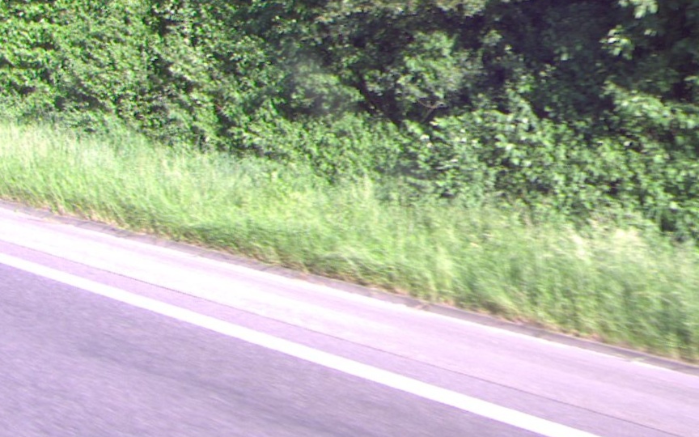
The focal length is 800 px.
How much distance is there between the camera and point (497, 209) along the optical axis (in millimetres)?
13197

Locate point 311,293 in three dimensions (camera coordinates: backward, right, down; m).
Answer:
(-9.77, -0.42, 0.85)

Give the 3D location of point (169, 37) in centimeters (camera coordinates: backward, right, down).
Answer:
(-1967, -412, -409)

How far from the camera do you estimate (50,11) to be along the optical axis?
23.6 meters

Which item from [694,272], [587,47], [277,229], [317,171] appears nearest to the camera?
[694,272]

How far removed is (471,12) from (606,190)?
3.87m

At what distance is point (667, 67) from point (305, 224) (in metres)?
5.69

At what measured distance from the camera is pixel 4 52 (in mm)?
23632

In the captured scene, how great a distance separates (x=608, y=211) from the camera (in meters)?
11.6

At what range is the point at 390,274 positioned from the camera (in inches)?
394

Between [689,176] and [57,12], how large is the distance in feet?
60.9

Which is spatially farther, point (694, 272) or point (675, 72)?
point (675, 72)

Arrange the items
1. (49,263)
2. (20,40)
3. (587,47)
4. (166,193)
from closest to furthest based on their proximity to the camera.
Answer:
(49,263) < (587,47) < (166,193) < (20,40)

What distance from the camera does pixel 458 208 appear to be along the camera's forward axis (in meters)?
13.0

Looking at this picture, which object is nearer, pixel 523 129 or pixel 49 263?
pixel 49 263

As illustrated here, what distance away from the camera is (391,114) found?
16.0 m

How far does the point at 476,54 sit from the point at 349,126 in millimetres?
2968

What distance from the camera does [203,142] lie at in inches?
761

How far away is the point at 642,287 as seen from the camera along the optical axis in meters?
8.21

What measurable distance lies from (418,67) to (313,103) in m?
3.34

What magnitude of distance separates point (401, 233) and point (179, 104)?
9.37m

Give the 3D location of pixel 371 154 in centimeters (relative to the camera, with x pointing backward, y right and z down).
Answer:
(-1517, 45, -117)

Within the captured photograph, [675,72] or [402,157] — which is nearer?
[675,72]
